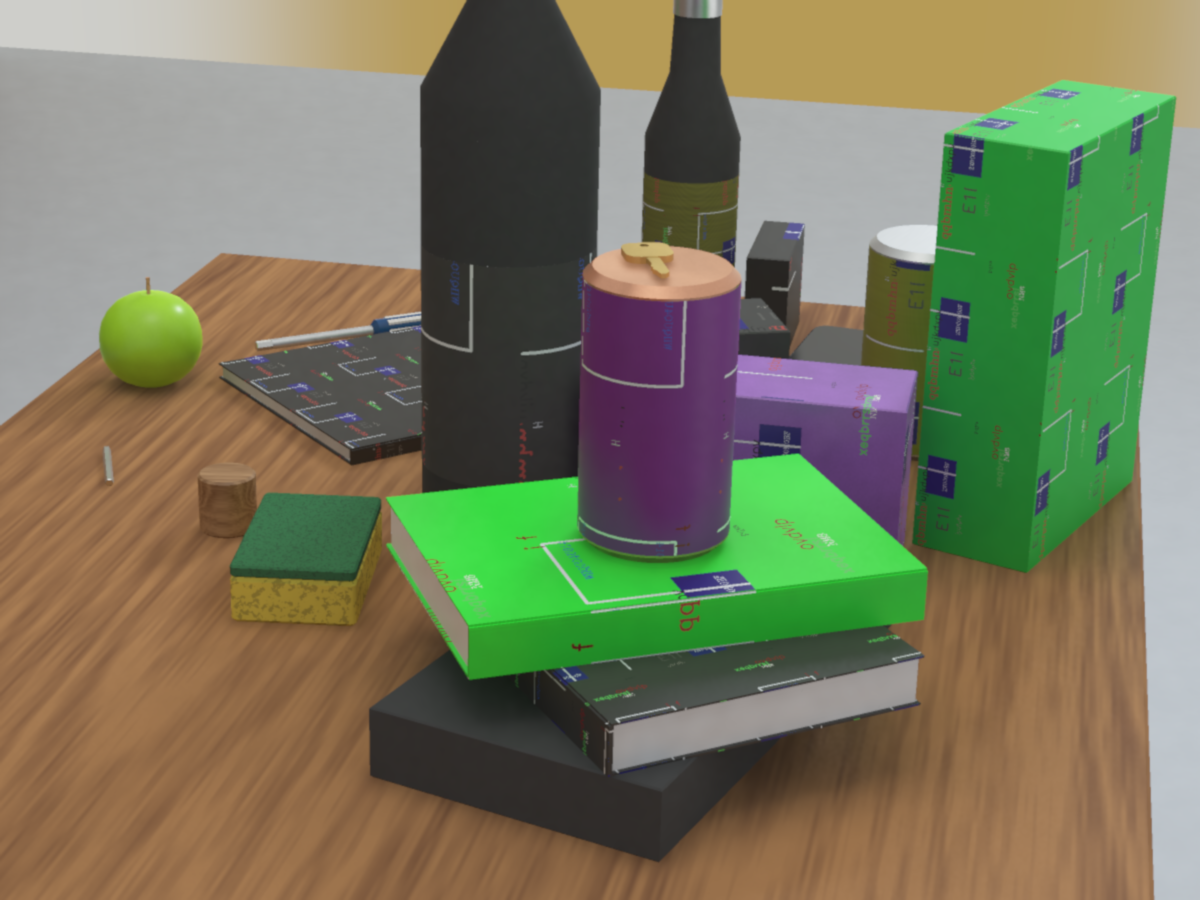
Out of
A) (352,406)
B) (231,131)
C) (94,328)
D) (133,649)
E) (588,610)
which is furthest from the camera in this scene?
(231,131)

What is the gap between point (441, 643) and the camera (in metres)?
1.08

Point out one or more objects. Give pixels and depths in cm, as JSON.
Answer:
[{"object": "book", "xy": [605, 607], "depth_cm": 93.6}]

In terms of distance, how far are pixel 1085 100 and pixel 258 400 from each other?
0.51 m

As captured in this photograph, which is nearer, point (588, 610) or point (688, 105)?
point (588, 610)

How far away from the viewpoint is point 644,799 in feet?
2.95

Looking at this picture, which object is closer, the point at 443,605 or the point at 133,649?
the point at 443,605

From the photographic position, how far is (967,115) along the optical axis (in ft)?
18.81

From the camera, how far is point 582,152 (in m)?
1.11

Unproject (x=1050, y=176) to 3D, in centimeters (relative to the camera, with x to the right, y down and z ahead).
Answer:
(21.4, -13.0, 110.0)

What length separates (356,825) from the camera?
0.93 metres

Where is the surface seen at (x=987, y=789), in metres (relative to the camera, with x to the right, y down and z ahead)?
(0.162, 0.142, 0.965)

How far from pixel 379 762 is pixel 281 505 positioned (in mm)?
232

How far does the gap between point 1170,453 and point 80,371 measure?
8.175 feet

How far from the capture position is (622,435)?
37.63 inches

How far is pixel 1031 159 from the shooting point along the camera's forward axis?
1.10 metres

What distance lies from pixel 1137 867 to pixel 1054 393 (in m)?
0.30

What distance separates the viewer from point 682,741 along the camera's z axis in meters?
0.92
